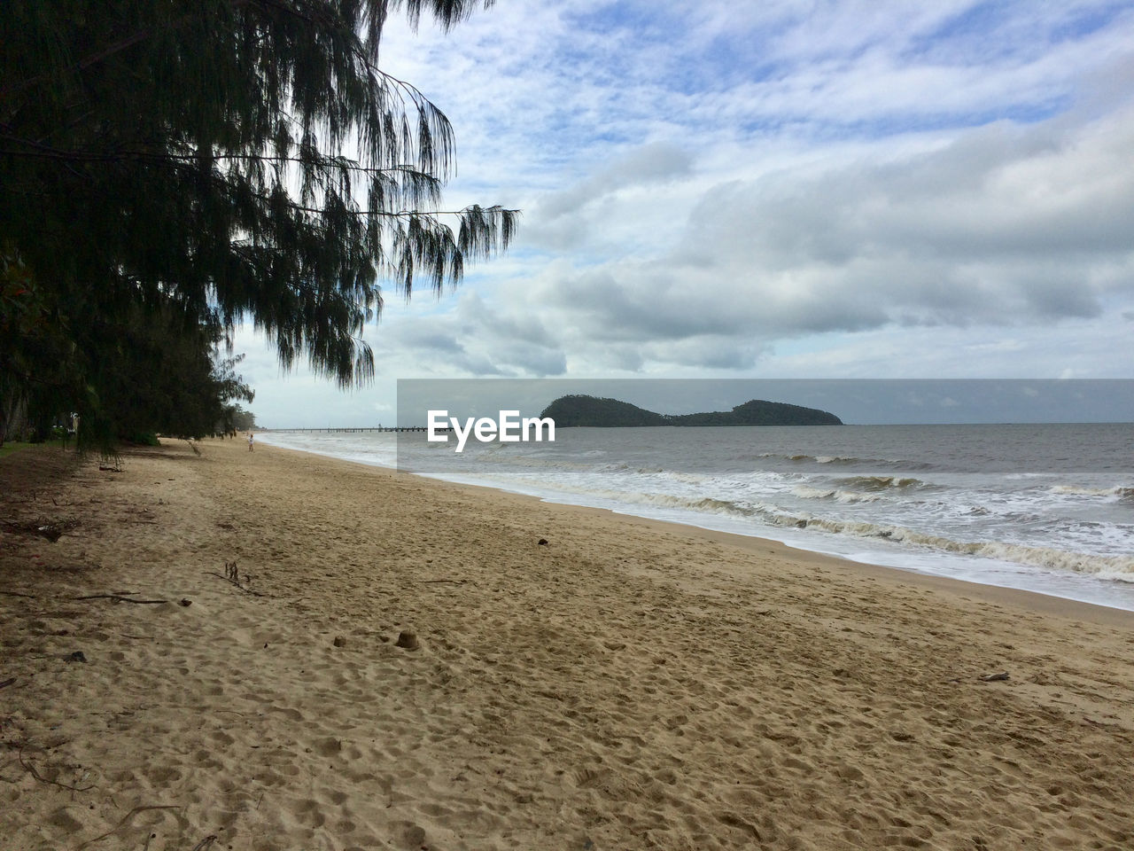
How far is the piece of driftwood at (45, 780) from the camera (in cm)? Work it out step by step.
Edge pixels: (18, 750), (92, 788)
Actual span ≈ 33.5 cm
Apparent span = sqrt((92 - 18)^2 + (788 - 750)^2) = 83 px
Focal length ≈ 700 px
Depth = focal length * actual span / apparent span = 700 * 33.5 / 83 = 282.5 cm
